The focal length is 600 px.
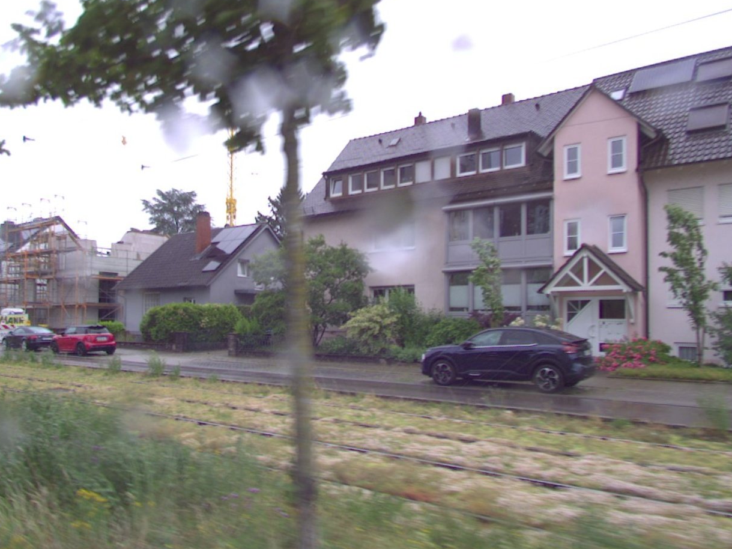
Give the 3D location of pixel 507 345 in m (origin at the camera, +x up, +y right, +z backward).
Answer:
(-1.74, 3.45, -15.36)

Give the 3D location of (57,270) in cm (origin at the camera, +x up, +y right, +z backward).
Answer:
(35, -2454, -4522)

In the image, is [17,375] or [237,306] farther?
[237,306]

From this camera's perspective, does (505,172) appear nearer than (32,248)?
Yes

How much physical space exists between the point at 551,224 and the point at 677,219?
244 inches

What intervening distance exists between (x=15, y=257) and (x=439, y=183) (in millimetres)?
36744

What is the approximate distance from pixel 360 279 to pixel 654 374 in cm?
1278

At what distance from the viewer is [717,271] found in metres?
21.2

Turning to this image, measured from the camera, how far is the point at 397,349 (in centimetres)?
2307

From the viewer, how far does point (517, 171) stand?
25.3 m

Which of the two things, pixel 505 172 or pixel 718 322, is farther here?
pixel 505 172

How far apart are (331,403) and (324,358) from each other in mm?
11985

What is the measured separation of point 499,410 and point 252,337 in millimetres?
17733

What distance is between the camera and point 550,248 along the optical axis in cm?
2350

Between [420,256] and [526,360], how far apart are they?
41.5 feet

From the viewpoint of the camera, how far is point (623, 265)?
22.1m

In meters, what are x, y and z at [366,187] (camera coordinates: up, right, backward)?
(4.14, -0.05, -29.82)

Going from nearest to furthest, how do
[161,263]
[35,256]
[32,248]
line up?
[161,263], [35,256], [32,248]

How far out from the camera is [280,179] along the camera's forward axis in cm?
269

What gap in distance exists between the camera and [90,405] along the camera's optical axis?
11181 mm

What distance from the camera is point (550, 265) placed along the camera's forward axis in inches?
915

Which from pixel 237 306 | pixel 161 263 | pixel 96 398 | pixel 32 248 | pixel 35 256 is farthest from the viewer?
pixel 32 248

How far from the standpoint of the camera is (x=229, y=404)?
37.5ft
